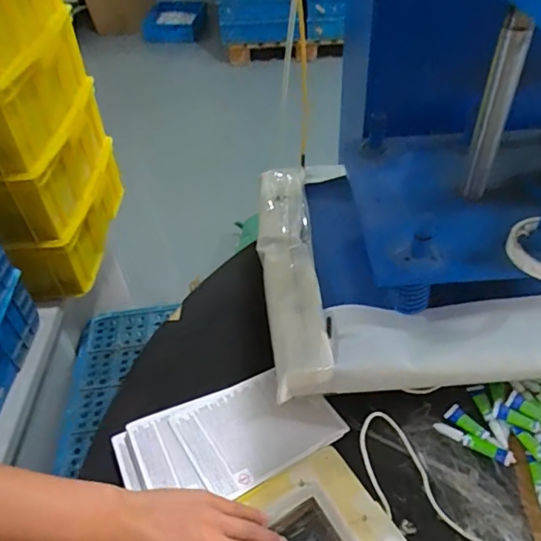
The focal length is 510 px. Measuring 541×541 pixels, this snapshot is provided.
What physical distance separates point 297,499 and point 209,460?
10.1cm

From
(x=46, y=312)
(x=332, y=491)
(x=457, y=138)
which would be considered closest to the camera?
(x=332, y=491)

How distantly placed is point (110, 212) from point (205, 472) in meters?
0.74

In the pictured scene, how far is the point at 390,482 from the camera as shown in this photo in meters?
0.51

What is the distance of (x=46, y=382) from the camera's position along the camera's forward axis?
0.95 metres

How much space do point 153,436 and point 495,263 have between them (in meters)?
0.41

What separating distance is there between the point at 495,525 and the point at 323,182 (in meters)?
0.49

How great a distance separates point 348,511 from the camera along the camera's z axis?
0.46 m

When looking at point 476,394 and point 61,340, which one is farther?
point 61,340

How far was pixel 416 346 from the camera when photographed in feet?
1.75

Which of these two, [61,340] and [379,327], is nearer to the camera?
[379,327]

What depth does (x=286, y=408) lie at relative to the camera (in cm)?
56.3

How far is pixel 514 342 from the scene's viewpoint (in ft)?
1.73

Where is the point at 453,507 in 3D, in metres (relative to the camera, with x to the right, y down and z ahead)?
(0.184, 0.239, 0.494)

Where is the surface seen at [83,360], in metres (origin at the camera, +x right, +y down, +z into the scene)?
(-0.383, 0.187, 1.054)

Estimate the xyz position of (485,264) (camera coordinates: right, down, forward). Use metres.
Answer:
(0.232, -0.006, 0.537)

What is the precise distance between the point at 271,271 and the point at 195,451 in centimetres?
24.0

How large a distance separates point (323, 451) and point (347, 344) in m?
0.11

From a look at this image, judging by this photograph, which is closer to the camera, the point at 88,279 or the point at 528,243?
the point at 528,243

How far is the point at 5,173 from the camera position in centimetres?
80.2

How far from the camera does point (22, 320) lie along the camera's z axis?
886 mm

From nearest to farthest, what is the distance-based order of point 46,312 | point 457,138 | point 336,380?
point 336,380 → point 457,138 → point 46,312

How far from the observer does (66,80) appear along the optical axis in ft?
3.26
